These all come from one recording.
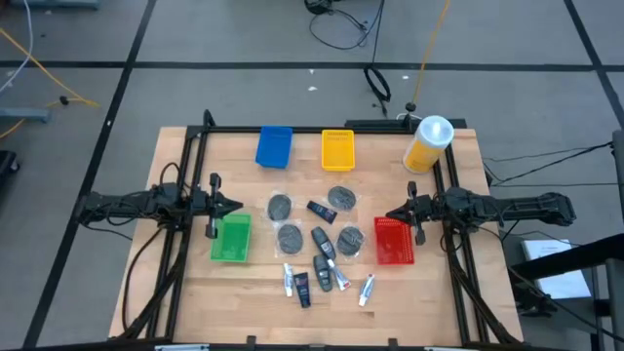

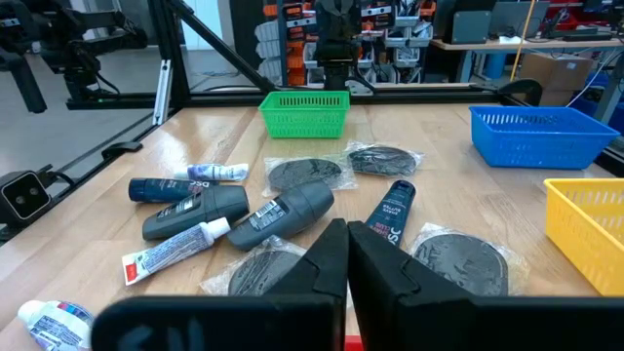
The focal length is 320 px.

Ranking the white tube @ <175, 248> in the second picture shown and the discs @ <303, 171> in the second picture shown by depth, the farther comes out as the discs.
